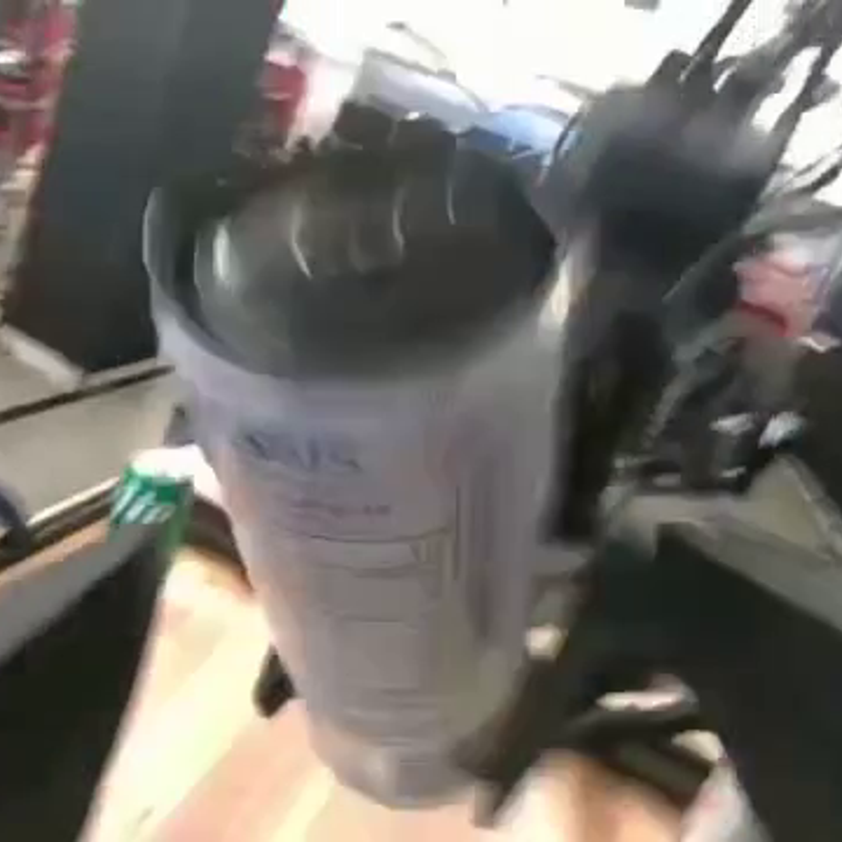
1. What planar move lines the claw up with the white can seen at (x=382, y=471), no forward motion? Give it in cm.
0.5 centimetres left; 1.3 centimetres up
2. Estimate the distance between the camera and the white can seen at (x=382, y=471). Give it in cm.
10.6 centimetres
